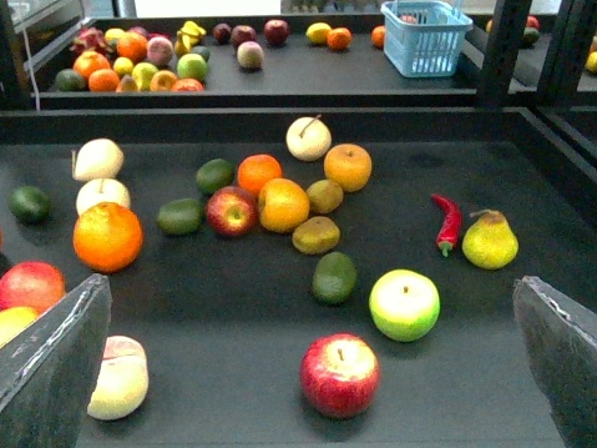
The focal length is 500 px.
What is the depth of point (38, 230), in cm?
80.8
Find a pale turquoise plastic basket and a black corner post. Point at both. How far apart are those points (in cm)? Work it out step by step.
Pale turquoise plastic basket: at (424, 46), depth ≈ 142.9 cm
Black corner post: at (507, 24), depth ≈ 101.0 cm
Difference across the image ≈ 7.9 cm
Depth difference = 142.9 − 101.0 = 41.9 cm
Total distance = √(difference across the image² + depth difference²) = √(7.9² + 41.9²) = 42.6 cm
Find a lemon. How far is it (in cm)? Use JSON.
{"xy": [319, 30], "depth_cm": 179.9}
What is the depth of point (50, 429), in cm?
8.0
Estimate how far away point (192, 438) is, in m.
0.501
